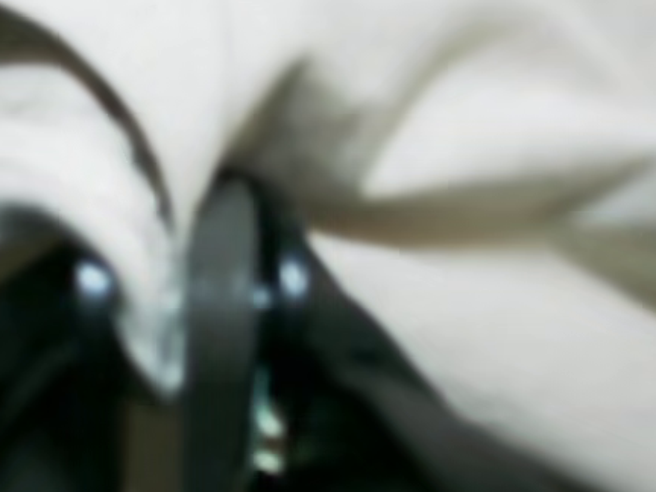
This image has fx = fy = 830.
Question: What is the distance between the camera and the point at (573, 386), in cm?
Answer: 21.8

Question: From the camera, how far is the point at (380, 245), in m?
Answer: 0.210

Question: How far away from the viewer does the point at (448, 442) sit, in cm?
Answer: 7.8

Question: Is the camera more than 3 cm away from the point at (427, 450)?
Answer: Yes

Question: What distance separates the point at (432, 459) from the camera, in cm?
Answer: 7.5

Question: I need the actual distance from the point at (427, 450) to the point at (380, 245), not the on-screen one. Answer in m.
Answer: 0.135

